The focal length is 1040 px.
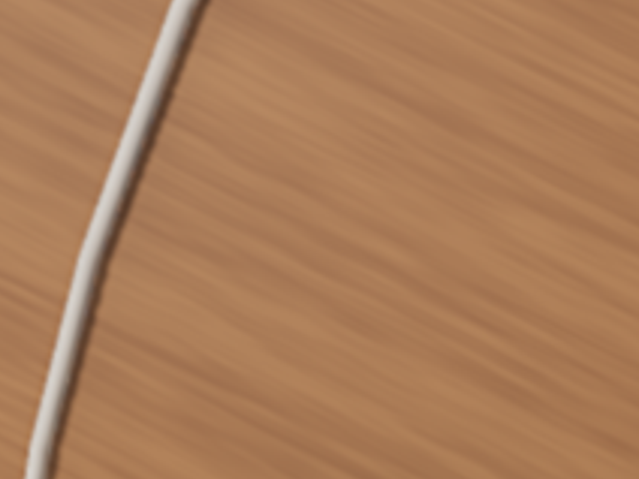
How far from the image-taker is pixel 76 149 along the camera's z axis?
0.571 feet

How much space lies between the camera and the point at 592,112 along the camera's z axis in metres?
0.146

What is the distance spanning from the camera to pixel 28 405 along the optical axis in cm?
18.6

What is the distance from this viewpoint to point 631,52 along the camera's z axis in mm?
143

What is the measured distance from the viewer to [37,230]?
0.179 metres
